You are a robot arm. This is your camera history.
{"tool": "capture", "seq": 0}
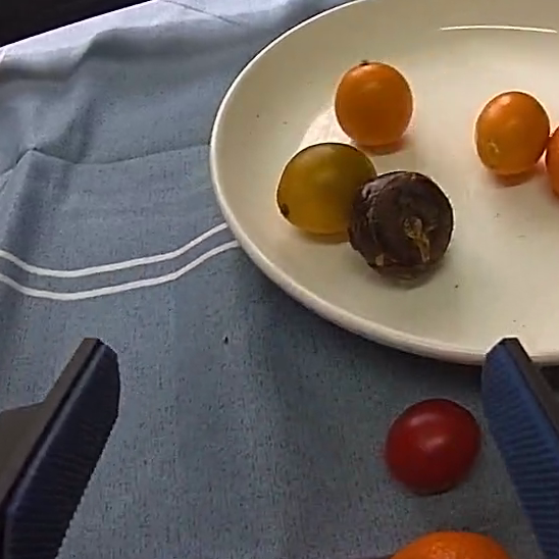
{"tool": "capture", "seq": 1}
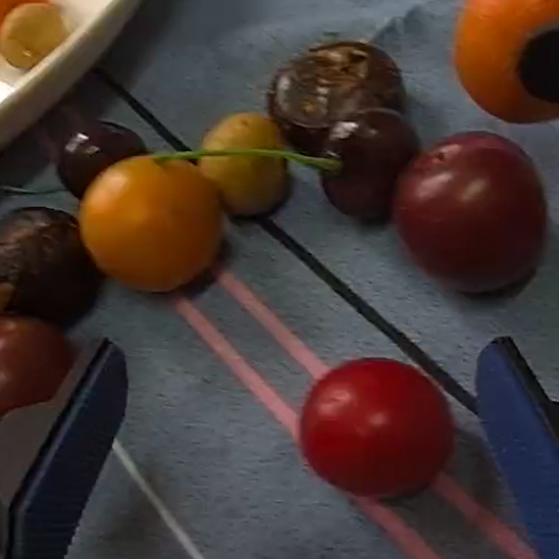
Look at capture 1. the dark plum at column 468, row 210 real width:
4 centimetres
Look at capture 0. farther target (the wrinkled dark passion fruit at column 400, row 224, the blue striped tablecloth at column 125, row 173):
The blue striped tablecloth
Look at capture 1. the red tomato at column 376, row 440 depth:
11 centimetres
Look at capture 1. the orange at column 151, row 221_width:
4 centimetres
